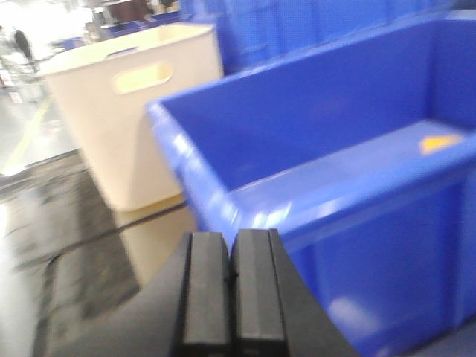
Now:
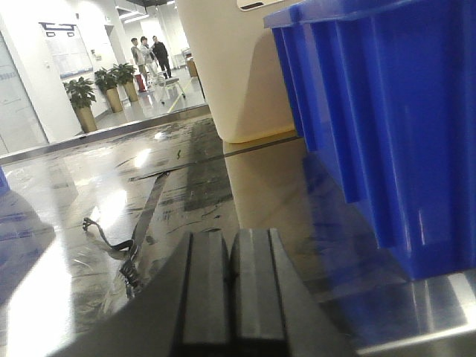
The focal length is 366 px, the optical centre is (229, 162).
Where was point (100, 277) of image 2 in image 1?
out of view
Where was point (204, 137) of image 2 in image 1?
[93, 197]
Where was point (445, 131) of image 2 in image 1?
hidden
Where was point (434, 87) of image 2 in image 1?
hidden
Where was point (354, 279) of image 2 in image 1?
out of view
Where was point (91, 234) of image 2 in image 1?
out of view
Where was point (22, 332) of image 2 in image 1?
out of view
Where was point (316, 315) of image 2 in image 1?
on the gripper
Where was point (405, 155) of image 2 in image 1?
hidden
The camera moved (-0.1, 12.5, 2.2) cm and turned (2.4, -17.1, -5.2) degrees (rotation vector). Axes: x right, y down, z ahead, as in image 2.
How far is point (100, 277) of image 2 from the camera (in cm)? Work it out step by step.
Same point in image 1: out of view, so can't triangulate
Depth by eye ~ 31.2 cm
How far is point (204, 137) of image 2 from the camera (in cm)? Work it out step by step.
Same point in image 1: (93, 197)
Lens distortion: small
Corrected for the turn = (93, 197) rotated by (-2.4, 17.1, 5.2) degrees = (204, 203)
Disparity in y = 203 - 137 = 66 px
Pixels from centre = 203 - 162 = 41 px
Depth = (focal length * move down - pixels from centre * move ahead) / disparity = (366 * 12.5 - 41 * 2.2) / 66 = (4575 - 90.2) / 66 = 4484.8 / 66 = 68.0 cm
